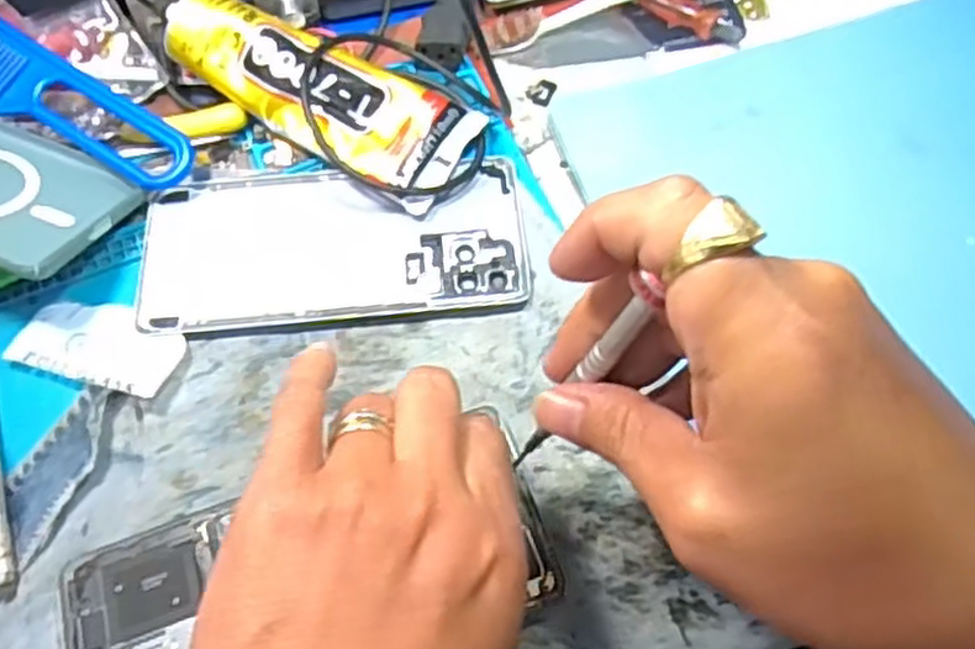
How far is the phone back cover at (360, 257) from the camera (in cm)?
36.4
